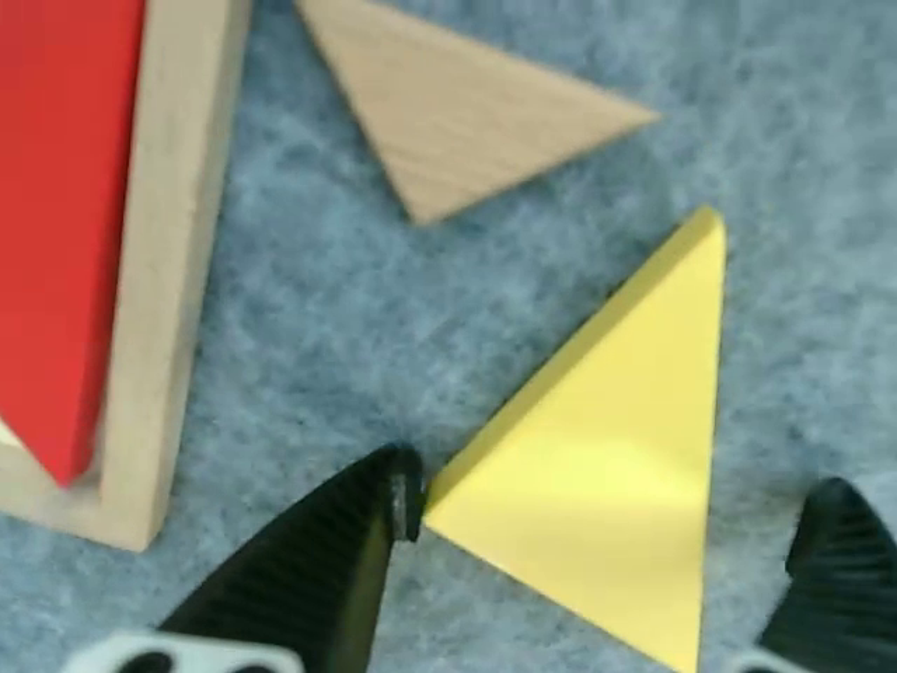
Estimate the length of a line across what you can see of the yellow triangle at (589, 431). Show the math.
Real size ≈ 3.5 cm
Edge pixels: (487, 425), (711, 440)
Size in the image = sqrt((711 - 487)^2 + (440 - 425)^2) = 225 px
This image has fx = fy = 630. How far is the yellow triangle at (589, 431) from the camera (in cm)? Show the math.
Depth = focal length * real size / size in the image = 630 * 3.5 / 225 = 9.8 cm
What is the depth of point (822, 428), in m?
0.101
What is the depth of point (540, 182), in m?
0.087
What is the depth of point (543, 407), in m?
0.096
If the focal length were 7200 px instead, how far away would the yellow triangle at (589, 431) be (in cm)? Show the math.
Depth = focal length * real size / size in the image = 7200 * 3.5 / 225 = 112.0 cm
